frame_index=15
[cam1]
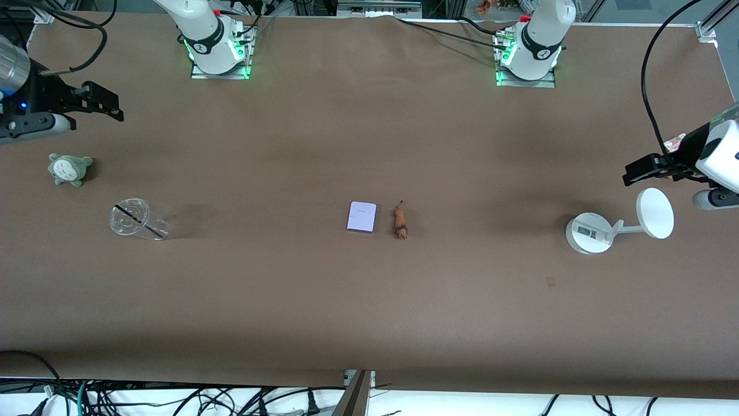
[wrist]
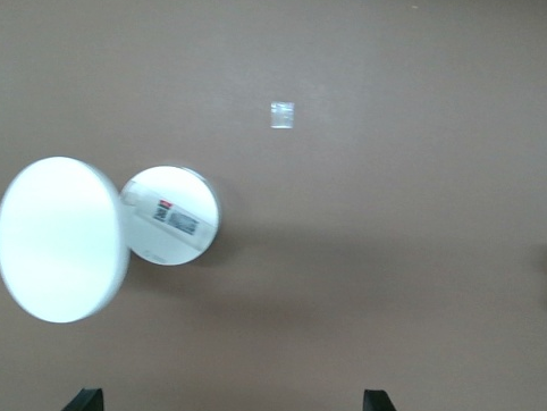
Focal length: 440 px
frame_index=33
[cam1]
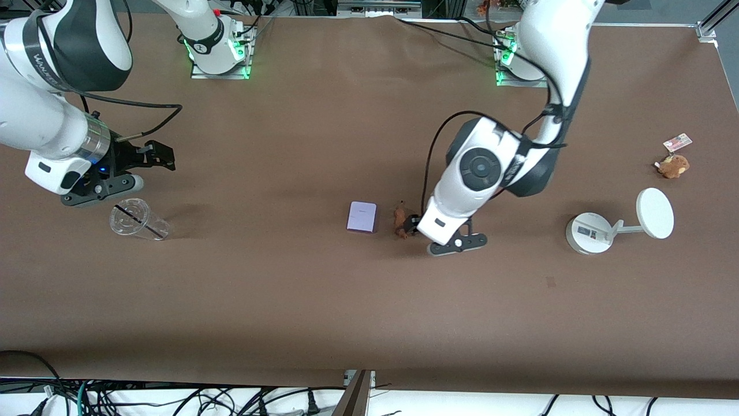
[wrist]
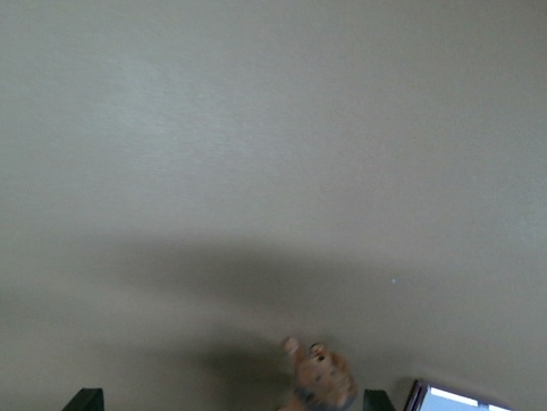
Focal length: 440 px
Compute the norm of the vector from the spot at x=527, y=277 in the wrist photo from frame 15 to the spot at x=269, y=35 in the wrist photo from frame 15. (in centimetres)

43.6 centimetres

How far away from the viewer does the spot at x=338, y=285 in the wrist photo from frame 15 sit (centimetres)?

55.5 centimetres

